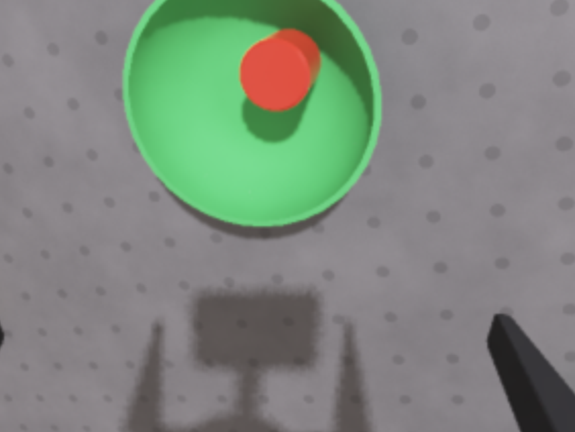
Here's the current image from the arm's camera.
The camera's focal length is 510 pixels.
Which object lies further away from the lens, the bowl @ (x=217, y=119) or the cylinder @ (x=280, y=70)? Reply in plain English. Depth comparison of the bowl @ (x=217, y=119) and the cylinder @ (x=280, y=70): the farther is the bowl.
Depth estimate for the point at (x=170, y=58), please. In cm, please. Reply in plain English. The camera depth at the point at (x=170, y=58) is 25.0 cm.
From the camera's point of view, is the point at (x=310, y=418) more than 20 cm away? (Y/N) Y.
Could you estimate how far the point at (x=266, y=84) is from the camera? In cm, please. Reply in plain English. In this image, the depth of the point at (x=266, y=84) is roughly 21.8 cm.
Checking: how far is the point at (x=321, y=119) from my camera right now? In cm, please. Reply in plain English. The point at (x=321, y=119) appears at a camera distance of 26.0 cm.
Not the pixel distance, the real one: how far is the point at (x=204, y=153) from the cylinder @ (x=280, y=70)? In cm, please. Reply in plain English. A straight line from the point at (x=204, y=153) to the cylinder @ (x=280, y=70) would be 7.8 cm long.
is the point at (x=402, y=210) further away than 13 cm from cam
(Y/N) Y.
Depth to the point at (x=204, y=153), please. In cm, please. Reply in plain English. The estimated depth of the point at (x=204, y=153) from the camera is 27.4 cm.
